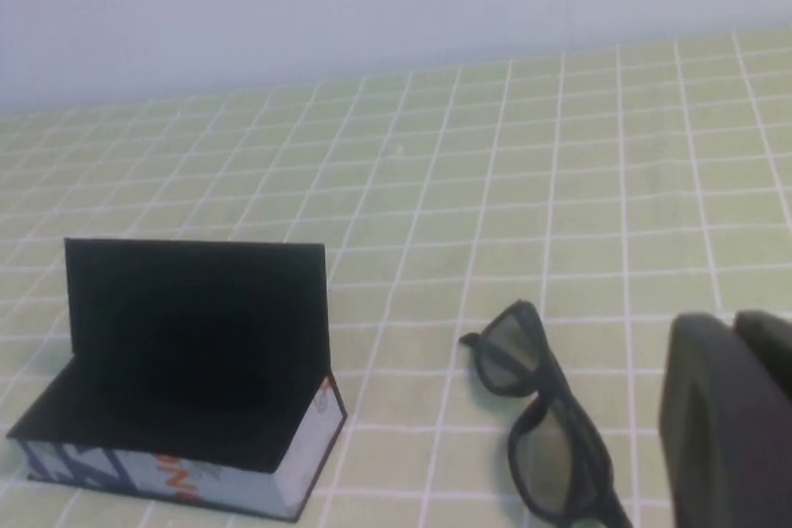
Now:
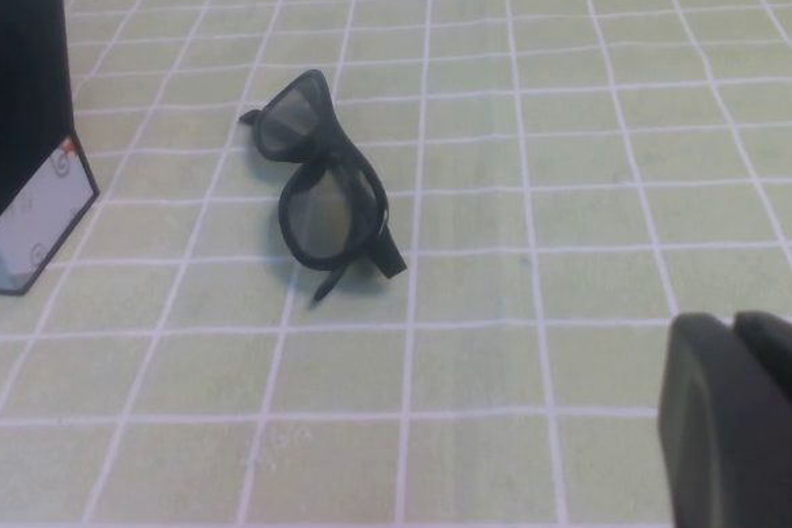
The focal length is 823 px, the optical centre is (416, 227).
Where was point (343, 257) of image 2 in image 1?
[570, 516]
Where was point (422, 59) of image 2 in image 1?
[622, 273]
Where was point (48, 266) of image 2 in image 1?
[313, 492]
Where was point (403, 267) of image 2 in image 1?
[629, 527]
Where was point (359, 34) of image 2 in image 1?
[560, 243]
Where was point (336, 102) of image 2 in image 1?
[546, 322]
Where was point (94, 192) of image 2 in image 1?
[343, 415]
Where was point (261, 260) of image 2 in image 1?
[493, 499]
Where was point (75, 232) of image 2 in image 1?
[331, 458]
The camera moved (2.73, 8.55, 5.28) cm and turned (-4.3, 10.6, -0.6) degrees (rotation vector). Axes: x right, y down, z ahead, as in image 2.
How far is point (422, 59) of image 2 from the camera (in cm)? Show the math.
Same point in image 1: (622, 273)
Lens distortion: small
Without the rotation = (622, 273) rotated by (4.3, -10.6, 0.6) degrees = (465, 212)
Parallax in y = 212 - 59 = 153 px
Pixels from centre = 212 - 227 = -15 px
Depth = (focal length * move down - pixels from centre * move ahead) / parallax = (823 * 8.55 - (-15) * 5.28) / 153 = (7036.65 - (-79.2)) / 153 = 7115.85 / 153 = 46.5 cm
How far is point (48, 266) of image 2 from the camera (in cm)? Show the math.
Same point in image 1: (313, 492)
Lens distortion: small
Without the rotation = (313, 492) rotated by (4.3, -10.6, 0.6) degrees = (154, 433)
Parallax in y = 433 - 266 = 167 px
Pixels from centre = 433 - 227 = 206 px
Depth = (focal length * move down - pixels from centre * move ahead) / parallax = (823 * 8.55 - 206 * 5.28) / 167 = (7036.65 - 1087.68) / 167 = 5948.97 / 167 = 35.6 cm
